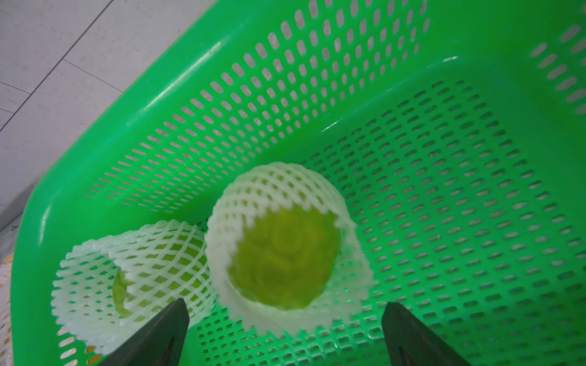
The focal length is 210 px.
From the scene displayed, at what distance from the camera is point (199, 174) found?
0.164 m

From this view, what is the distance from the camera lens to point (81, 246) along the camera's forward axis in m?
0.133

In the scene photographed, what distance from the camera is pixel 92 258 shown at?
0.136 meters

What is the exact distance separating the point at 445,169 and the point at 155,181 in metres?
0.204

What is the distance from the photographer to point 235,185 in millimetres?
115

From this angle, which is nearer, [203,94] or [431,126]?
[203,94]

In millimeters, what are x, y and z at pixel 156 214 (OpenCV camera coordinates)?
(-114, 17, 183)

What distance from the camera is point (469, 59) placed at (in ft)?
0.426

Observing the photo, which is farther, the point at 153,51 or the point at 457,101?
the point at 153,51

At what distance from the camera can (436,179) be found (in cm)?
13.3

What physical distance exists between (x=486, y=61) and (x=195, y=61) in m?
0.171

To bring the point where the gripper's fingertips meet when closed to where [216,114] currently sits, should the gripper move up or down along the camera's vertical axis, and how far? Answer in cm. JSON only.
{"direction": "up", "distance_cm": 9.6}

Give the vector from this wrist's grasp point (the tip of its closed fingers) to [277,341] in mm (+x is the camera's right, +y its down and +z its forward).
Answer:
(-6, 62, 73)

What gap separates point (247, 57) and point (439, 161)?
0.437 ft

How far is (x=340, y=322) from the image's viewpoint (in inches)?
6.00

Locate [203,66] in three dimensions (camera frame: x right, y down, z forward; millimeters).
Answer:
(-41, -60, 103)

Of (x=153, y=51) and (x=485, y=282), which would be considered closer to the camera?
(x=485, y=282)

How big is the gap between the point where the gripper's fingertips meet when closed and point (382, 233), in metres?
0.091

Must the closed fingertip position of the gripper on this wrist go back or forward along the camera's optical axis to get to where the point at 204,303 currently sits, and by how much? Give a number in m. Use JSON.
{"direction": "forward", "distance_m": 0.059}

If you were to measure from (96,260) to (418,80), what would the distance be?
24.7cm

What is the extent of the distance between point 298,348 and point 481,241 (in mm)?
143

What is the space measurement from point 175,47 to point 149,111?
3.4 centimetres

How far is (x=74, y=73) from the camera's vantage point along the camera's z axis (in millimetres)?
205

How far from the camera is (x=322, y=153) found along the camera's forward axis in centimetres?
16.8

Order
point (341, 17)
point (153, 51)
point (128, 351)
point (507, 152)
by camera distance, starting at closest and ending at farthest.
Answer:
point (128, 351)
point (341, 17)
point (507, 152)
point (153, 51)

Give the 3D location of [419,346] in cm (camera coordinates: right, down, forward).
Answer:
(4.5, 4.8, 6.9)

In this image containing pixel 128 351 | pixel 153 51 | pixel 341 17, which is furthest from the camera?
pixel 153 51
